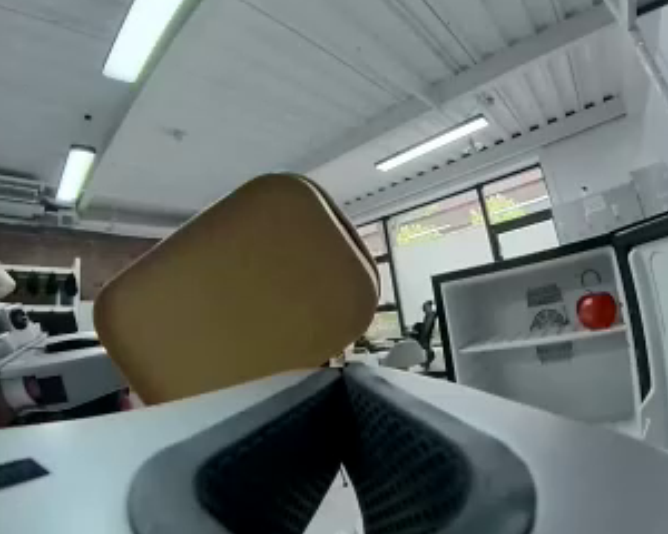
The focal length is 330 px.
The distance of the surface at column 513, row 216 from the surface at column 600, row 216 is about 1.05m.
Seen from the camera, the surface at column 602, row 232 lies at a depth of 2.77m.
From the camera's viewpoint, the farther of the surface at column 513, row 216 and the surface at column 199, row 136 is the surface at column 513, row 216.
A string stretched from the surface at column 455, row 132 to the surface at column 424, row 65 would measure 0.66m.
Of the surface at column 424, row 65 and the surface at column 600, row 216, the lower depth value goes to the surface at column 424, row 65.
